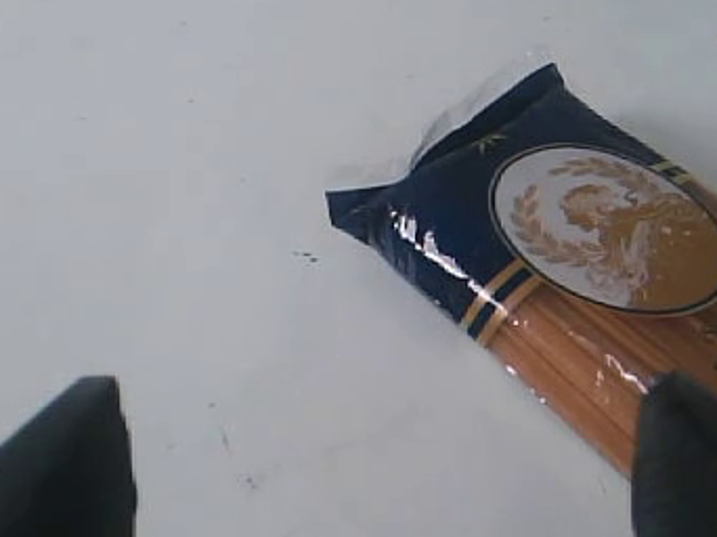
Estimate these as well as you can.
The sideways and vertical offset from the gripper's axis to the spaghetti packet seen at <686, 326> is 7.7 cm right and 5.3 cm down.
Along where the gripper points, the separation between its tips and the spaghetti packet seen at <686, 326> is 12.5 cm.
